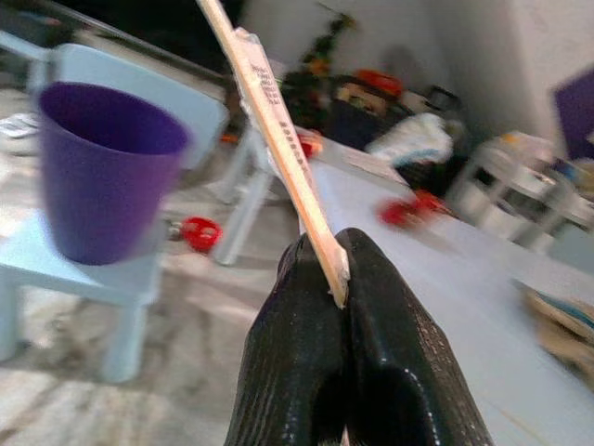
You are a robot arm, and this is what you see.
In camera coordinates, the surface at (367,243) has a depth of 3.0 in.
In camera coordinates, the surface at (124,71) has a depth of 32.9 in.
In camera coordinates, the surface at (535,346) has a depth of 14.0 in.
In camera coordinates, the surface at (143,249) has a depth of 33.6 in.
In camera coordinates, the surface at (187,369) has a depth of 37.8 in.
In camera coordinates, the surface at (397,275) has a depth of 2.8 in.
